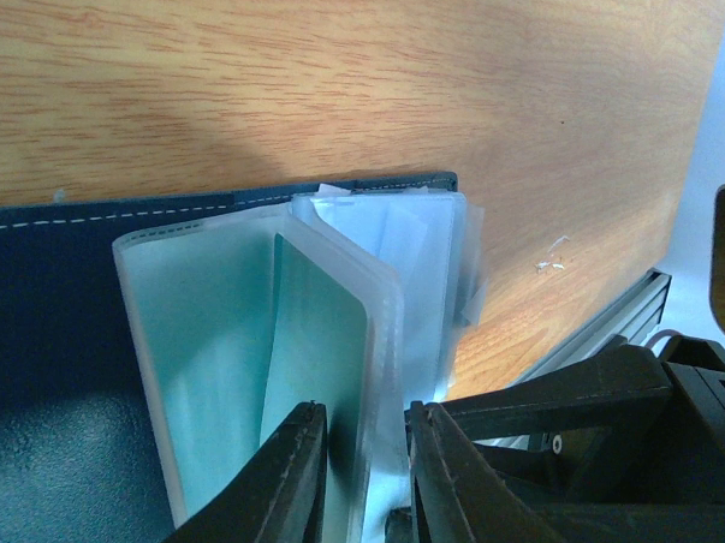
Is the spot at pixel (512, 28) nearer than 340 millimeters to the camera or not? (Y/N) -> Y
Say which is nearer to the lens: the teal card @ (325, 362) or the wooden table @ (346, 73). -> the teal card
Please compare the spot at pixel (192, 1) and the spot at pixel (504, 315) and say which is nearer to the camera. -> the spot at pixel (192, 1)
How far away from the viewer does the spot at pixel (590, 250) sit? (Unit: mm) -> about 344 millimeters
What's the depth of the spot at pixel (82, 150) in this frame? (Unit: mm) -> about 91 millimeters
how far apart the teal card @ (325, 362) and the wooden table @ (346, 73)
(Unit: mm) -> about 83 millimeters
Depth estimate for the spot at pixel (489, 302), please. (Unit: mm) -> about 241 millimeters
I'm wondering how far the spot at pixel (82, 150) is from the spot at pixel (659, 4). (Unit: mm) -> about 373 millimeters
